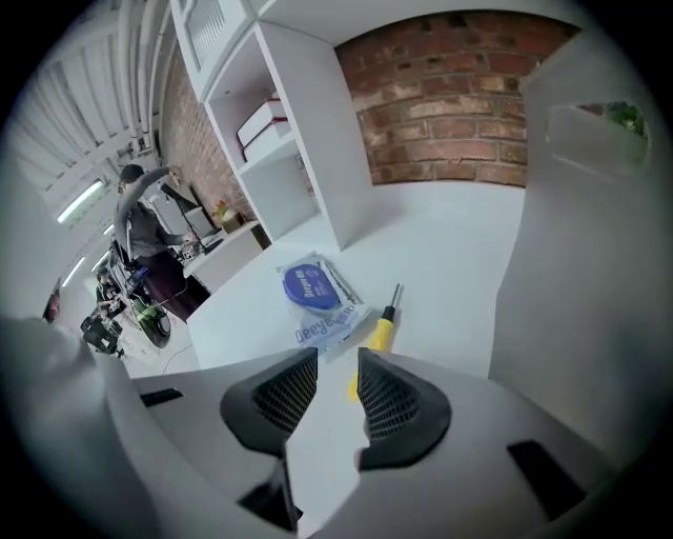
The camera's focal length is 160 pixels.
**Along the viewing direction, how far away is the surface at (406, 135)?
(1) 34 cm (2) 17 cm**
(1) 34 cm

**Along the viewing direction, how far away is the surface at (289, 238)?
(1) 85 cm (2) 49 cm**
(2) 49 cm

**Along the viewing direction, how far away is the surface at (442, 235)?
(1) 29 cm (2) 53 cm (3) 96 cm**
(1) 29 cm

